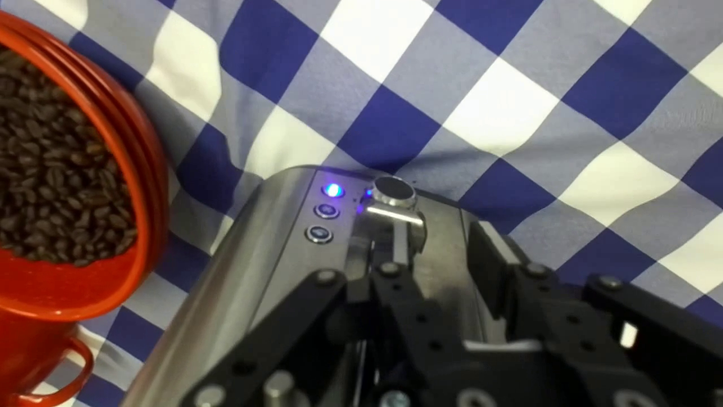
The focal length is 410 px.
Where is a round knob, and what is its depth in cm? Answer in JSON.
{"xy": [392, 191], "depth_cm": 19.0}
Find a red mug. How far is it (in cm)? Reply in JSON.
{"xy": [36, 341], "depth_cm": 29.5}
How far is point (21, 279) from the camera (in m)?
0.25
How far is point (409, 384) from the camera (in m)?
0.09
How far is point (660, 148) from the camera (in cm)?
22.9
